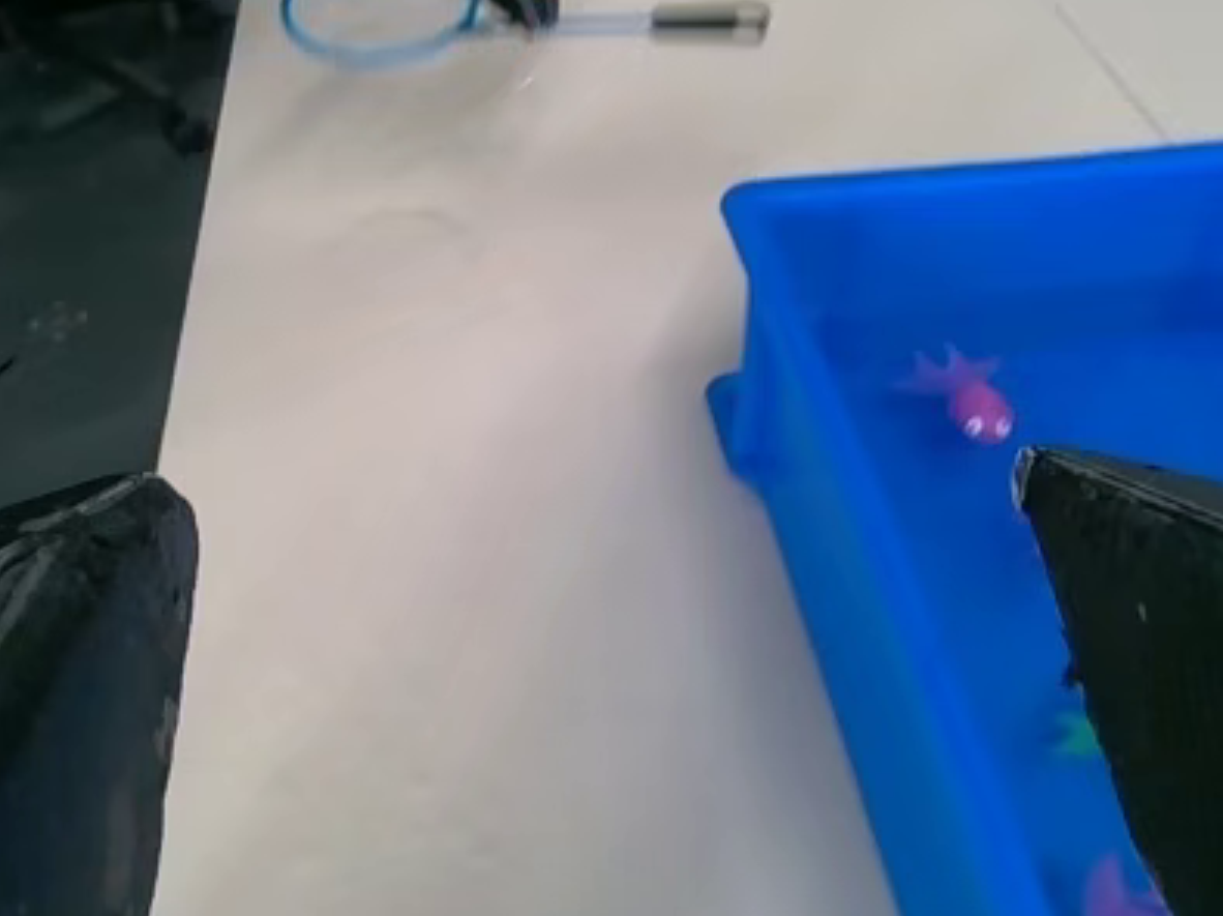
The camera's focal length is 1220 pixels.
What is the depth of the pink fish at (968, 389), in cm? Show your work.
Actual size ≈ 3.3 cm
Edge pixels: (921, 355), (1014, 422)
Size in the image = √((1014 - 921)² + (422 - 355)²) = 115 px
Distance from the camera = focal length × actual size / size in the image = 1220 × 3.3 / 115 = 35.0 cm
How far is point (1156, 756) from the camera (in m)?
0.080
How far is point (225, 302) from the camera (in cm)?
42.0
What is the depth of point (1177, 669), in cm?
7.7
